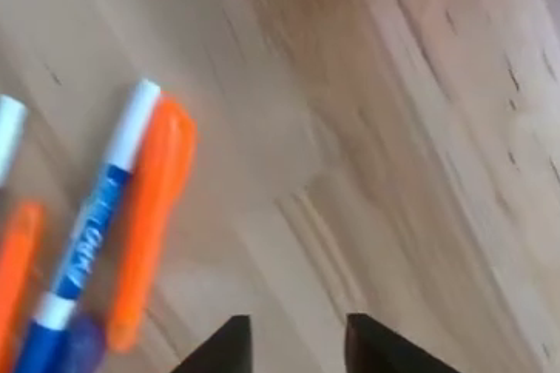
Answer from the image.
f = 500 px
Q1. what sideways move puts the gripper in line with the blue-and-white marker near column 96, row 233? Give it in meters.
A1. left: 0.064 meters

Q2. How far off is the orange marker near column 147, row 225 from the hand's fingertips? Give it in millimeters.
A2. 81 millimeters

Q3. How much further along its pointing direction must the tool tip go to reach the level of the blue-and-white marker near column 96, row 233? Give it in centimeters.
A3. 6.4 centimeters

